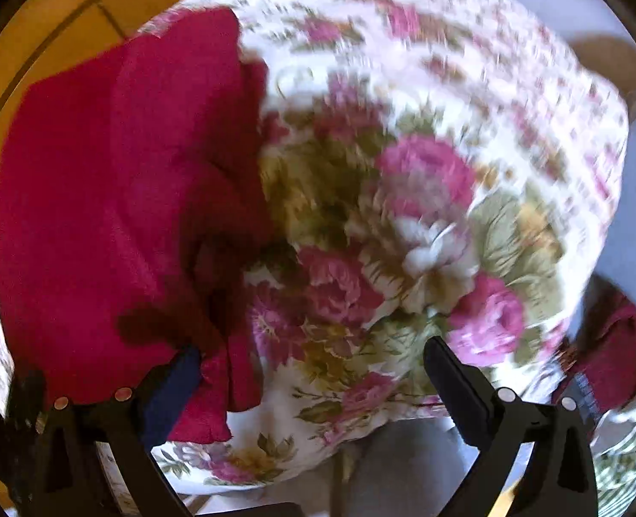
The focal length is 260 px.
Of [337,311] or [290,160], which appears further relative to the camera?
[290,160]

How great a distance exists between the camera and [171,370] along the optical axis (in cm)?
7.4

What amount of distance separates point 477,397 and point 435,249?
0.076 m

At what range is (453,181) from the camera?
0.132 m

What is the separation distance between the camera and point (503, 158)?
13.2 cm

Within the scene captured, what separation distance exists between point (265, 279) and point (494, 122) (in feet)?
0.629

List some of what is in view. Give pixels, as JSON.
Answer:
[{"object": "garment", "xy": [115, 194]}]

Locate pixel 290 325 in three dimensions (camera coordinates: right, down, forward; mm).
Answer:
(-13, 32, 122)

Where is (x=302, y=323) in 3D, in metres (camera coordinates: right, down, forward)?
(-0.007, 0.031, 0.122)

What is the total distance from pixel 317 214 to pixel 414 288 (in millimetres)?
61

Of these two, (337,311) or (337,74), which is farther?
(337,74)

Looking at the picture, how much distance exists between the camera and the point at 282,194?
13.8cm

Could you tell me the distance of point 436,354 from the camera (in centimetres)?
9.4

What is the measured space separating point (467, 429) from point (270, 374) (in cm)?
9.1

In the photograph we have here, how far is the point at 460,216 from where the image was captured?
4.97 inches

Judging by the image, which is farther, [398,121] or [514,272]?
[398,121]

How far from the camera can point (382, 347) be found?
0.394 feet

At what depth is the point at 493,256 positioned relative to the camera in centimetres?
12.2
